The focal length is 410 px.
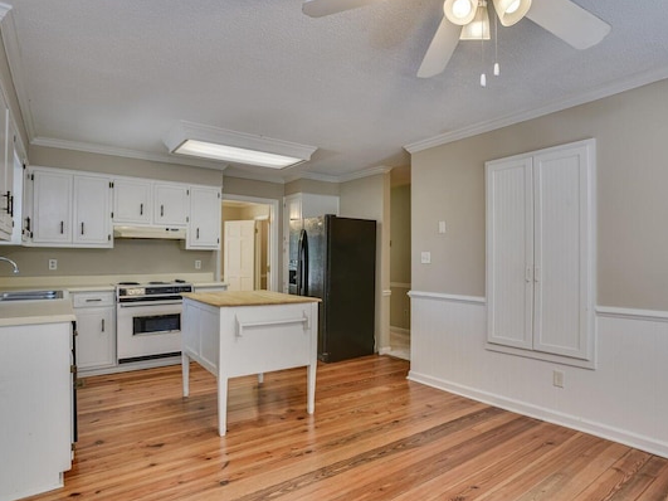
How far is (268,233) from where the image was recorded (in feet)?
20.3

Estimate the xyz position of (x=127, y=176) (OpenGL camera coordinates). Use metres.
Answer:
(-2.26, 0.81, -4.66)

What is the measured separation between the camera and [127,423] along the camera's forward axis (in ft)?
9.91

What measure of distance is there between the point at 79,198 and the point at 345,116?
2.96 metres

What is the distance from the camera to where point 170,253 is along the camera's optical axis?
16.8 ft

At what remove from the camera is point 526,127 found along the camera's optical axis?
3.18m

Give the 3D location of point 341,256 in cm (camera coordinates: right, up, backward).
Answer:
(10, -7, -488)

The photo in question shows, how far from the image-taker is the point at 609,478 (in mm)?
2132

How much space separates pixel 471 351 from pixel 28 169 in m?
4.56

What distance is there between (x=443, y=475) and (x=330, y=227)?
10.0 ft

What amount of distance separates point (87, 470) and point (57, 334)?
2.70 ft

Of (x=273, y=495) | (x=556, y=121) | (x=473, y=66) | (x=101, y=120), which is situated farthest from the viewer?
(x=101, y=120)

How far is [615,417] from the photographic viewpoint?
8.45ft

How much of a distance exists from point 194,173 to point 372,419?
3.58m

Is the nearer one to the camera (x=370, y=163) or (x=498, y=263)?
(x=498, y=263)

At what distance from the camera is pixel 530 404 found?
10.0 ft

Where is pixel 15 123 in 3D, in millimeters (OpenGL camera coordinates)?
(-2198, 876, -2992)

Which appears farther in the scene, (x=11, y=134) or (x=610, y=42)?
(x=11, y=134)

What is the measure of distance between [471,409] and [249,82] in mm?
2982

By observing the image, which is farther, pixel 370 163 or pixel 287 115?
pixel 370 163

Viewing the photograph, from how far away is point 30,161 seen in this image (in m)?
4.25

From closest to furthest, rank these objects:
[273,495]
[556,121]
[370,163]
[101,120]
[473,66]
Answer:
[273,495] → [473,66] → [556,121] → [101,120] → [370,163]

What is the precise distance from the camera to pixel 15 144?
3.10 meters
